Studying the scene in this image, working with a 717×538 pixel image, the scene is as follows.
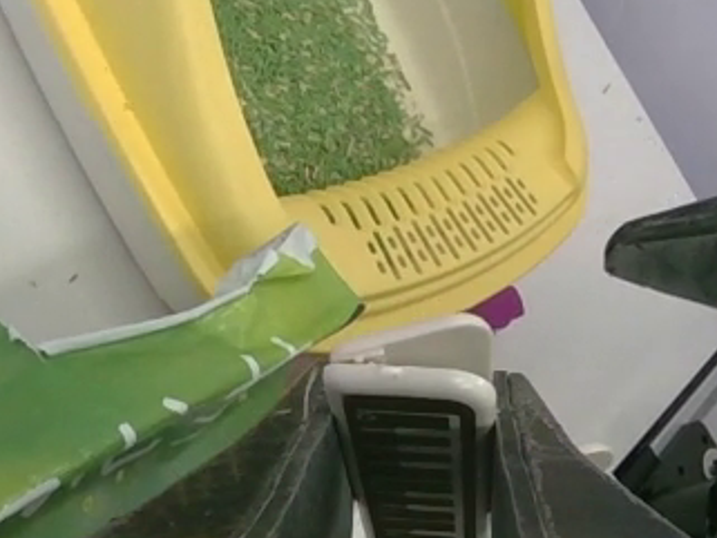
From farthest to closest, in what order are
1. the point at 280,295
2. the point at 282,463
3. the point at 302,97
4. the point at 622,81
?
the point at 622,81 > the point at 302,97 > the point at 280,295 > the point at 282,463

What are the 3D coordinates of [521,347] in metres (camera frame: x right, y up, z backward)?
(0.102, -0.048, -0.595)

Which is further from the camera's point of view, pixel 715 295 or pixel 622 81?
pixel 622 81

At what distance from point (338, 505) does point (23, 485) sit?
0.116 m

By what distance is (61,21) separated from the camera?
0.390 metres

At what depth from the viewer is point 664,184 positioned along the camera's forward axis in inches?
29.58

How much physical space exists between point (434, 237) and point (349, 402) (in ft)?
1.093

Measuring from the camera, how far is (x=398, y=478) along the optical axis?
0.458 feet

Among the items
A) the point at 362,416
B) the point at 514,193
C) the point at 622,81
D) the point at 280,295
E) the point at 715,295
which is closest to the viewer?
the point at 362,416

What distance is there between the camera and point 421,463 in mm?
135

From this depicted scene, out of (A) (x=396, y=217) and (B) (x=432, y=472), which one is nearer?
(B) (x=432, y=472)

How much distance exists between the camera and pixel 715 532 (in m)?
0.527

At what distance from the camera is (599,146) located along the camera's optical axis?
0.715 metres

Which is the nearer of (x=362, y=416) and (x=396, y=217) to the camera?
(x=362, y=416)

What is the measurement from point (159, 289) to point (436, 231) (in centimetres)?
13.0

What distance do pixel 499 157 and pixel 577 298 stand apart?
0.170 meters

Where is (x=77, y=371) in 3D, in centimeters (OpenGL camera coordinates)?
(-6.7, -2.5, -24.2)

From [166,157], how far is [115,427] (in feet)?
0.583

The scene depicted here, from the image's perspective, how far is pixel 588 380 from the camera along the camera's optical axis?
621 mm

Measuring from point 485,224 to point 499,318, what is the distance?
94 millimetres

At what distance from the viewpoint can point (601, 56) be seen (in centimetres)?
75.9

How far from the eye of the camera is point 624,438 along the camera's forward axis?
62.2 cm

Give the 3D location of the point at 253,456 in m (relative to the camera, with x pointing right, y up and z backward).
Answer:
(-0.011, -0.020, -0.105)
